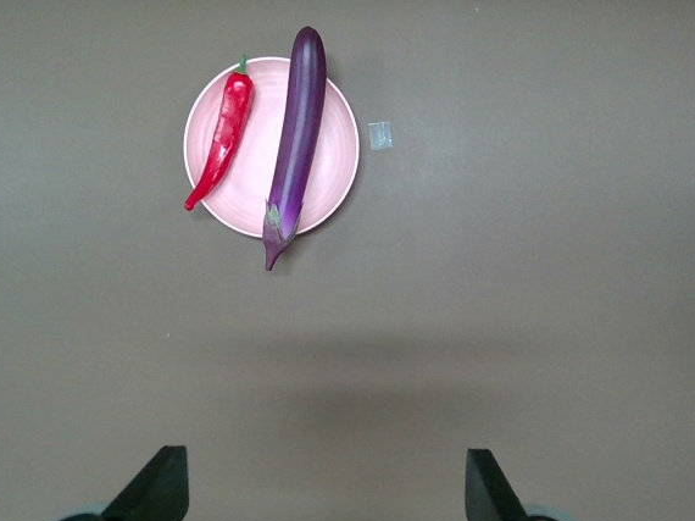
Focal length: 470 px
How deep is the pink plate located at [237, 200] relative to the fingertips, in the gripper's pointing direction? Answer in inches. 15.7 in.
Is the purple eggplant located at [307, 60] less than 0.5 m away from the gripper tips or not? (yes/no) Yes.
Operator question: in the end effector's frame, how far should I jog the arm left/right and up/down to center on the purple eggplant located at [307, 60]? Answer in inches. 1.6 in to the left, 10.0 in up.
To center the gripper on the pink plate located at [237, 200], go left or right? Left.
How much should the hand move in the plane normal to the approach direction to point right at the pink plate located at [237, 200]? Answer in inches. 5.2 in to the left, 4.7 in up.
